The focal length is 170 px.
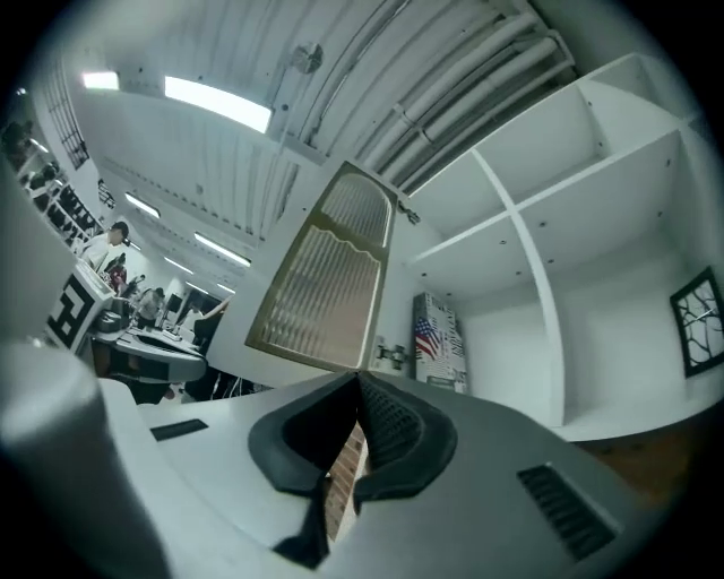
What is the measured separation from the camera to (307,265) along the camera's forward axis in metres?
0.303

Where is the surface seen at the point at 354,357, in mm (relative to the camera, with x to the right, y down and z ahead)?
(-11, 131, 295)

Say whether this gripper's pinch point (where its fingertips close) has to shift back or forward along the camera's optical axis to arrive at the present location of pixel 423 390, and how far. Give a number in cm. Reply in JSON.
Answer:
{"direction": "back", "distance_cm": 2.6}

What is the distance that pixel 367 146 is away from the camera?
47.63 inches

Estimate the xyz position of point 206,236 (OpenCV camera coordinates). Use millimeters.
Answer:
(-2882, -911, 2503)

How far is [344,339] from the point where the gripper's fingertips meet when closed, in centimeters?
19.8

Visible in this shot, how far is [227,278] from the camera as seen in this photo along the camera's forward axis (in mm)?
3567

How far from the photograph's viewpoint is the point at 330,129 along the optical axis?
112.1 cm

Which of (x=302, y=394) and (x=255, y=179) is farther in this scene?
(x=255, y=179)

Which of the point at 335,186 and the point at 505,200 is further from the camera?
the point at 335,186

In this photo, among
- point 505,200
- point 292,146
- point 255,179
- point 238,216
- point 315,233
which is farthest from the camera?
point 238,216

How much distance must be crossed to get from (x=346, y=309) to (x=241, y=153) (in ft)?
7.140

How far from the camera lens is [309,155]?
1.218m

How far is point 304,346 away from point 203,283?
17.382ft

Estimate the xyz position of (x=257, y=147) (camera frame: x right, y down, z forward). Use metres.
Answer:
(-1.038, -1.390, 1.289)

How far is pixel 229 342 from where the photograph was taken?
206mm

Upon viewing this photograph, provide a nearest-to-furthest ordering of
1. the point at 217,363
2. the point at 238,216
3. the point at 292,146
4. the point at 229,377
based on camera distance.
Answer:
the point at 217,363 < the point at 229,377 < the point at 292,146 < the point at 238,216

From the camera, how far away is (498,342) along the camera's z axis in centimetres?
34.3

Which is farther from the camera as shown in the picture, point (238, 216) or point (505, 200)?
point (238, 216)

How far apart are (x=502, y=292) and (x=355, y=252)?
1.317 ft

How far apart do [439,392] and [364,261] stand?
318 mm

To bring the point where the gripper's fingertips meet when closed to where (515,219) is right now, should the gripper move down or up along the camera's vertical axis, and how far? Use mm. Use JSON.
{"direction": "up", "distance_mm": 151}

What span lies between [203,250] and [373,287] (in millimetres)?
4320

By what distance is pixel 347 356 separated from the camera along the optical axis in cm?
29.0

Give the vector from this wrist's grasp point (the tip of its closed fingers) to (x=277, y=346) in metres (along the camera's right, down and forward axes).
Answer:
(-0.120, 0.040, 0.133)

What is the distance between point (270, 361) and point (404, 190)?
129.7 cm

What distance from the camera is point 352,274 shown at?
0.348 meters
